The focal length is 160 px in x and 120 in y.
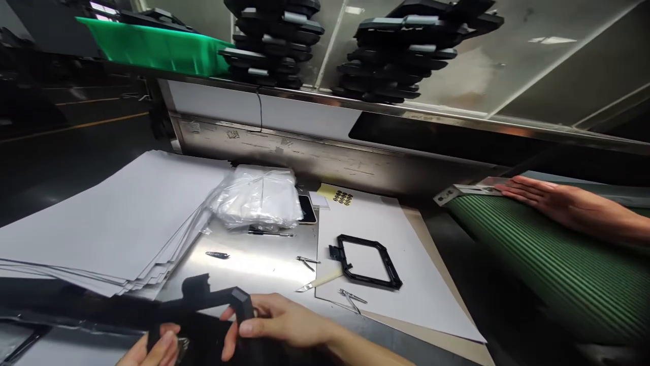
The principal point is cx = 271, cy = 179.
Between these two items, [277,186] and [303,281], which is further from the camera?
[277,186]

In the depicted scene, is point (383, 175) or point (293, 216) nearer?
point (293, 216)

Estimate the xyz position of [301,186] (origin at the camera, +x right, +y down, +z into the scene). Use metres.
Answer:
(0.124, 0.038, 0.658)

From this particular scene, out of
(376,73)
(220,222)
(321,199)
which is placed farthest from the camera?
(321,199)

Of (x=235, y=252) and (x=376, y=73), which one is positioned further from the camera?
(x=235, y=252)

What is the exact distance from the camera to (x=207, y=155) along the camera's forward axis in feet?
2.326

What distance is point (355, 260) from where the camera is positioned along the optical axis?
0.423 meters

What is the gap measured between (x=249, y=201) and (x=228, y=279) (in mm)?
235

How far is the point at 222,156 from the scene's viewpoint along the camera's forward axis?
2.294 feet

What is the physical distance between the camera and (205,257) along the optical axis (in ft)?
1.254

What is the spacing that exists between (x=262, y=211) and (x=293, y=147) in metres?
0.329

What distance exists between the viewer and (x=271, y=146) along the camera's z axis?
1.975ft

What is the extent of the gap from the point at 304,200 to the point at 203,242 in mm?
354

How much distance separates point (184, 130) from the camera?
63.3cm

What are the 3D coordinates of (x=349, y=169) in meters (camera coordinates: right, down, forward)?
(0.294, -0.049, 0.609)

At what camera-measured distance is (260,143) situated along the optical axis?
0.605m

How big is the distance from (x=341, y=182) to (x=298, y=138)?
0.303 metres

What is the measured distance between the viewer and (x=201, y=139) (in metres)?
0.644

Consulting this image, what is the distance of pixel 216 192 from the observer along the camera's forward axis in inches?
20.94

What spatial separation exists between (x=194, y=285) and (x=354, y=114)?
608 millimetres

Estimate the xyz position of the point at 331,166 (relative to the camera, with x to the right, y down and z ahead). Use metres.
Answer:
(0.227, -0.067, 0.612)

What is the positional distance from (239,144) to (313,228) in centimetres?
47.7

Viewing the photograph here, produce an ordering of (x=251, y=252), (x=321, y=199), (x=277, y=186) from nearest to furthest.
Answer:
(x=251, y=252), (x=277, y=186), (x=321, y=199)
